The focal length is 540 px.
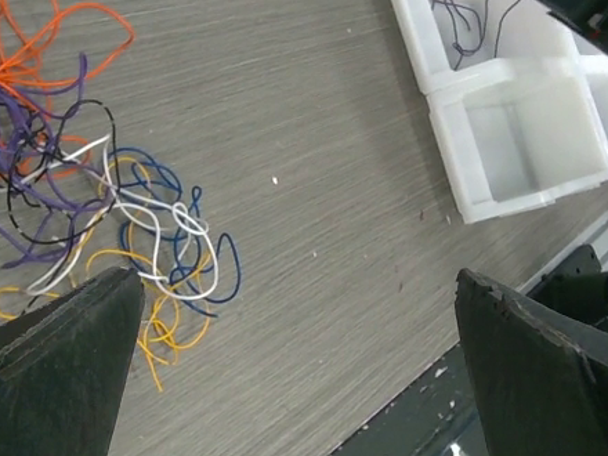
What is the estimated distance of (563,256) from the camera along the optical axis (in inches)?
23.38

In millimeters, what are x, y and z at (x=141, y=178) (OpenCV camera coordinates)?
(-102, -31, 342)

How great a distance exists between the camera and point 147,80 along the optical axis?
1.176 feet

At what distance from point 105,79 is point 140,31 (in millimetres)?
46

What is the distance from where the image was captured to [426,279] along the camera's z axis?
46.5 cm

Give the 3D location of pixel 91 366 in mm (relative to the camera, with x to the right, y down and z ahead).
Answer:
(-45, 29, 115)

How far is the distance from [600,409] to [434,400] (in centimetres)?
38.7

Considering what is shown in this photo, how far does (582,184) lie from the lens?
19.49 inches

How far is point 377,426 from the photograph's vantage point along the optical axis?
0.41m

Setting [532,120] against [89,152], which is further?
[532,120]

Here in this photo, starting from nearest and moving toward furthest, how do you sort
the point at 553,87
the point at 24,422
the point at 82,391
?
the point at 24,422 → the point at 82,391 → the point at 553,87

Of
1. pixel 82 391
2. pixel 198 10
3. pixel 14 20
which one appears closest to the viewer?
pixel 82 391

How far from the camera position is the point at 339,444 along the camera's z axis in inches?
15.11

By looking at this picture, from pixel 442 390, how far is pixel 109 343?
37.7 centimetres

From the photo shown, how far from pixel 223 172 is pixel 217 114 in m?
0.04

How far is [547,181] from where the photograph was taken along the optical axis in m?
0.58

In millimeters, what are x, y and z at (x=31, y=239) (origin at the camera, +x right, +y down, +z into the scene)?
(-151, 6, 300)

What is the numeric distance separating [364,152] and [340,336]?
0.15m

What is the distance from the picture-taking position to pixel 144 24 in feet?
1.20

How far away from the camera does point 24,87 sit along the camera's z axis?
1.028 feet

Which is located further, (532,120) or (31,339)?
(532,120)

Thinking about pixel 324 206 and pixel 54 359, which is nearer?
pixel 54 359

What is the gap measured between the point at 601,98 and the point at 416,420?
48.3 cm
